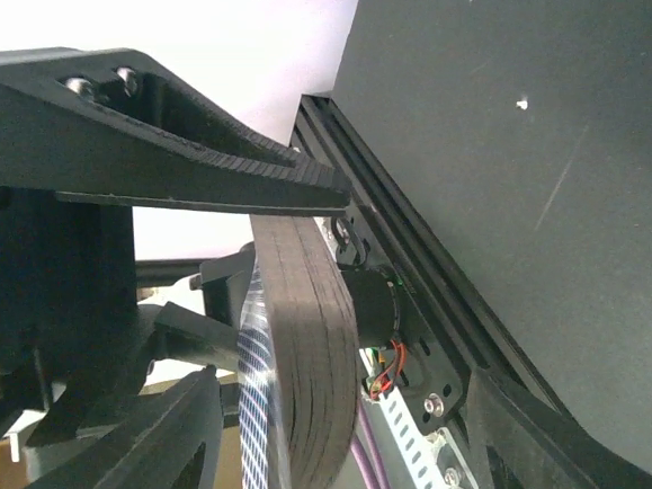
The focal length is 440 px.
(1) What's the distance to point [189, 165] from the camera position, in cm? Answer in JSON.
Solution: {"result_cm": 9.0}
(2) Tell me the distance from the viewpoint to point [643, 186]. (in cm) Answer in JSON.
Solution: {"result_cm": 19.1}
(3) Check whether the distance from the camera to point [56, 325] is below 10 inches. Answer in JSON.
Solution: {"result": true}
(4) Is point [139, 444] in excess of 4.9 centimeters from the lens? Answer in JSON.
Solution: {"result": true}
